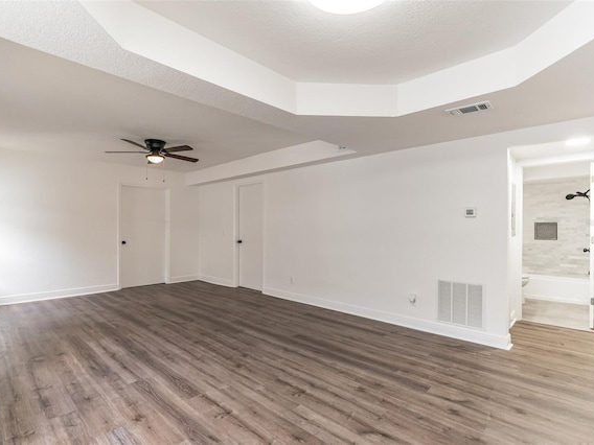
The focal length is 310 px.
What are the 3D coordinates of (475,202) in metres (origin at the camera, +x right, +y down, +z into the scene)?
(2.03, -0.23, 3.62)

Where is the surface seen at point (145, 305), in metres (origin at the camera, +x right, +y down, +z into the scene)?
(-2.45, 1.34, 5.01)

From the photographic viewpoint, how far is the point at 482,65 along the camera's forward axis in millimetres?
2414

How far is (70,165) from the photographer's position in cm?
566

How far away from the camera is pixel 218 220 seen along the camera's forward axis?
717cm

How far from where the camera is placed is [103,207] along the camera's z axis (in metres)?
6.02

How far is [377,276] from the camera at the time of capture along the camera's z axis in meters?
4.42

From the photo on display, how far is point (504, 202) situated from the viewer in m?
3.42

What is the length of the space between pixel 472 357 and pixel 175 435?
2.75 m

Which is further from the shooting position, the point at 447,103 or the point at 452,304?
the point at 452,304

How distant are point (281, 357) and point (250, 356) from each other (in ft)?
1.02

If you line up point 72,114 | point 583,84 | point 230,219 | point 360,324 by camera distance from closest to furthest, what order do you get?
point 583,84 < point 72,114 < point 360,324 < point 230,219

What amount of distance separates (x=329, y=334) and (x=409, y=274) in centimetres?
131

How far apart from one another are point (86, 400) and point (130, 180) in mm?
5031

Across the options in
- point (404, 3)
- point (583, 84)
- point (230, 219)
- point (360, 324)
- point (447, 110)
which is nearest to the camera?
point (404, 3)

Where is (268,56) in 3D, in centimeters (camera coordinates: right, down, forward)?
(-22, -126, 237)

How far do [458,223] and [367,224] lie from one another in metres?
1.20

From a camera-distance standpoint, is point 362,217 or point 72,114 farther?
point 362,217

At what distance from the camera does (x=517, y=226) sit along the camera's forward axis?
4.23 meters

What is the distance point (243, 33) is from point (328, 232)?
11.0ft

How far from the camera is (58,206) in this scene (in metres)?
5.52

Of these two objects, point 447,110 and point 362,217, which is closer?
point 447,110

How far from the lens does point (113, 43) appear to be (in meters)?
1.68
